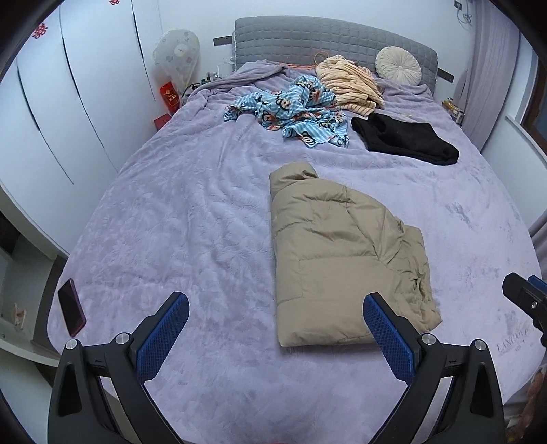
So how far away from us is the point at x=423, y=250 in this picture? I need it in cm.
37.7 centimeters
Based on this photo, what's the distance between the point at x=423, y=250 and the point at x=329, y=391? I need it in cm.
34.2 centimeters
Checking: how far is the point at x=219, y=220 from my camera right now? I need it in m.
0.488 meters
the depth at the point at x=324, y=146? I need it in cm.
64.2 centimeters
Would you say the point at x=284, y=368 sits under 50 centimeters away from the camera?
Yes
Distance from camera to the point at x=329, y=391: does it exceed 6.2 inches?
Yes
